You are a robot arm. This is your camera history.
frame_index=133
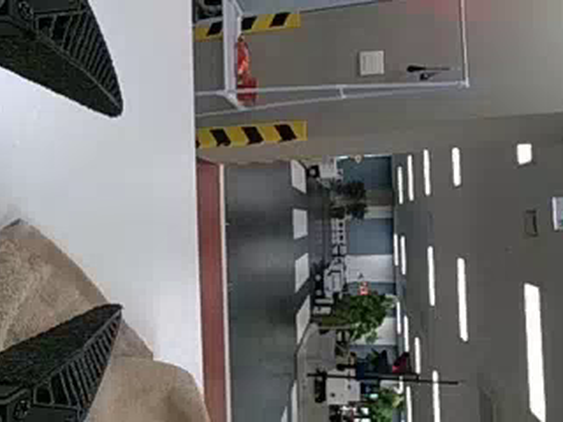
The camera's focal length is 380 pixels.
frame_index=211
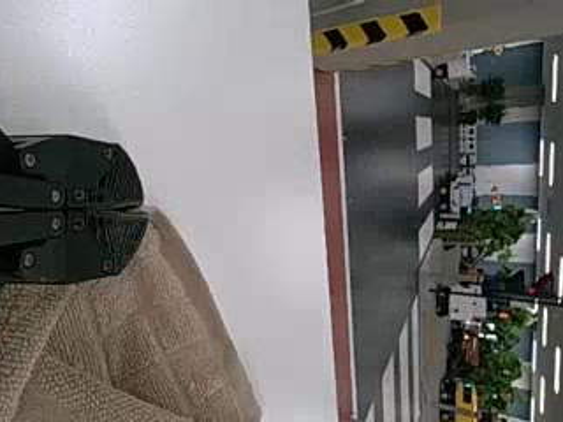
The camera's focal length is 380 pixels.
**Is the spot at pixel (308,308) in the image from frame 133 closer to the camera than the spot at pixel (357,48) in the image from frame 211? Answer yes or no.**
no

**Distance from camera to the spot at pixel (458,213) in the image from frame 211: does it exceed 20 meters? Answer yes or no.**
no

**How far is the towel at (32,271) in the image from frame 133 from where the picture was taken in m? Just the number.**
0.27

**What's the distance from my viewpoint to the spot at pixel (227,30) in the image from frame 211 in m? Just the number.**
0.29

